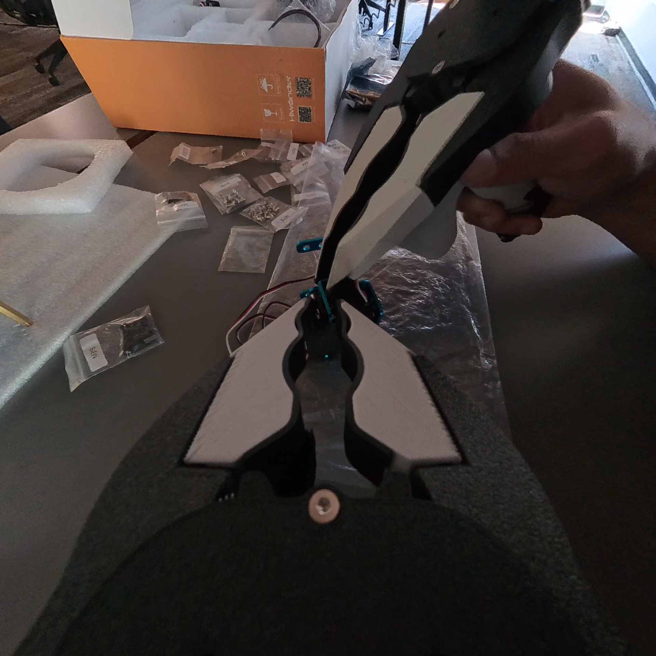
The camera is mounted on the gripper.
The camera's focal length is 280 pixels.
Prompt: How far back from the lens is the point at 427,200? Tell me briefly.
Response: Around 11.8 cm.

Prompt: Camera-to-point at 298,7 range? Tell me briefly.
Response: It's roughly 35.4 cm from the lens.

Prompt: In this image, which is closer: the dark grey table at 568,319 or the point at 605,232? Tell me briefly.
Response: Closer: the dark grey table at 568,319

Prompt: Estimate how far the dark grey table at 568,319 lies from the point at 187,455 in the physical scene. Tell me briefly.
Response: Approximately 26.5 cm.

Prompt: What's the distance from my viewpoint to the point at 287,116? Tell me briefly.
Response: I'd say 32.2 cm.

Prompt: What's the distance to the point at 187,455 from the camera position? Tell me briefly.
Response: Estimated at 6.4 cm.

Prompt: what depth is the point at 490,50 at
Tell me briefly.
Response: 10.6 cm or so.

